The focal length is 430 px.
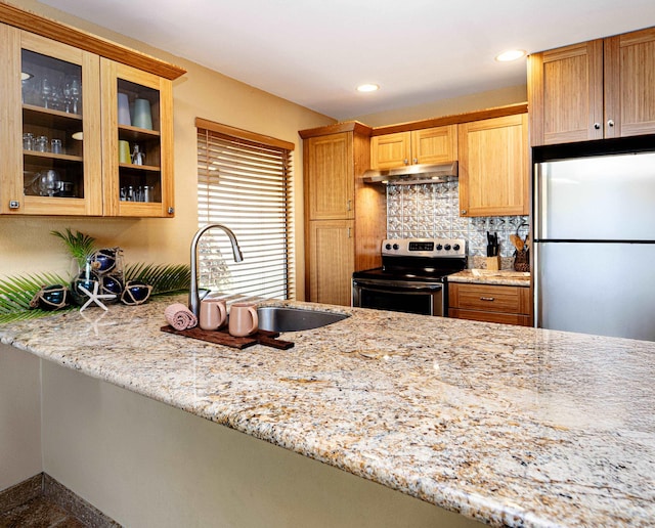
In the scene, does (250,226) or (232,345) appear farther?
(250,226)

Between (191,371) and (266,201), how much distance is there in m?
2.61

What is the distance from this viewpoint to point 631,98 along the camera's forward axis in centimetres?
256

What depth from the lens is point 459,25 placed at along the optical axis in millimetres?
2410

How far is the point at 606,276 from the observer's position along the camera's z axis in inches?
104

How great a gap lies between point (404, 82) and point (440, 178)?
85 cm

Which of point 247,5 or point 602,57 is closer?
point 247,5

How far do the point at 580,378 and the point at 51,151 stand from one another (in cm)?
214

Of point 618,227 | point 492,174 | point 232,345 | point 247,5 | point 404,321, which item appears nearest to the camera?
point 232,345

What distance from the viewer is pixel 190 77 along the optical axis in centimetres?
284

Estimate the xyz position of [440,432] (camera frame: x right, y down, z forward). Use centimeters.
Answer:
(20, 29, 75)

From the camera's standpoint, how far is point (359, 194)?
3.80 m

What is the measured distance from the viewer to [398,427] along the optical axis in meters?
0.77

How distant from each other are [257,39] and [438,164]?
1.71 meters

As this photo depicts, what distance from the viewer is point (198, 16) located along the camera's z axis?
226 cm

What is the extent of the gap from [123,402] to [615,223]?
283cm

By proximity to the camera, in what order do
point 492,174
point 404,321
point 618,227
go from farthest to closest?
point 492,174 → point 618,227 → point 404,321

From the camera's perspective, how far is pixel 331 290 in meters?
3.83

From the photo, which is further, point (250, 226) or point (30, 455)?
point (250, 226)

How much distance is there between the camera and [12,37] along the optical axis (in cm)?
175

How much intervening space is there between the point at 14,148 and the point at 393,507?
1913 millimetres

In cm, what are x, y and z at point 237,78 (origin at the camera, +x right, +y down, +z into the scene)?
(-66, -136, 316)

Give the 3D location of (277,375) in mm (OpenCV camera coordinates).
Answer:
(-123, 275, 1068)
